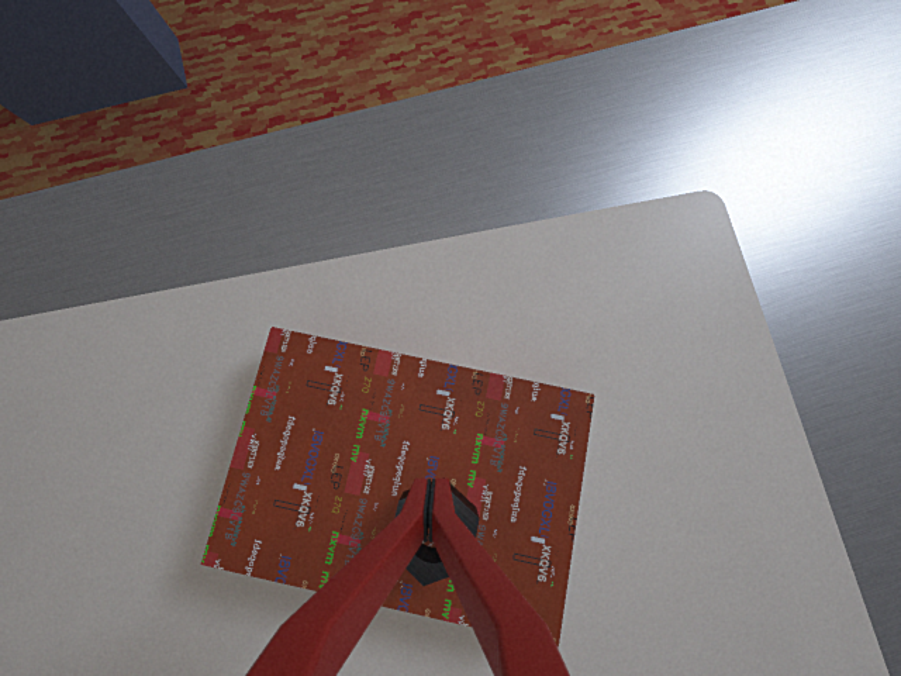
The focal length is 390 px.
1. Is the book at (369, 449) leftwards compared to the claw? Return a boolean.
True
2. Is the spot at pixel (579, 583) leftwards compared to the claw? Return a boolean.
False
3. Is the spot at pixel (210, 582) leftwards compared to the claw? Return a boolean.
True
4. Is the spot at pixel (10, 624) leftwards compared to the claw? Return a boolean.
True
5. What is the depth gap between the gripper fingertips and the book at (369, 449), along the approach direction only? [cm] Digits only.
7.4
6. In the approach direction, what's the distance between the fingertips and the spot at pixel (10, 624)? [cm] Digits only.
7.6
